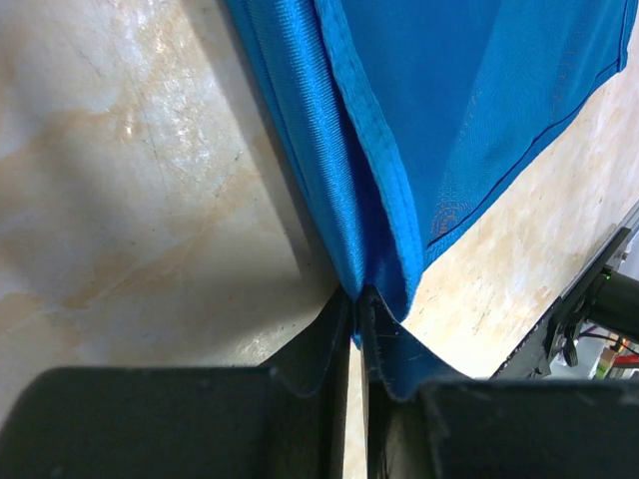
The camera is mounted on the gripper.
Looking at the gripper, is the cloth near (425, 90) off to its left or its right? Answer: Right
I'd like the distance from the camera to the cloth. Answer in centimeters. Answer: 13.6 centimeters
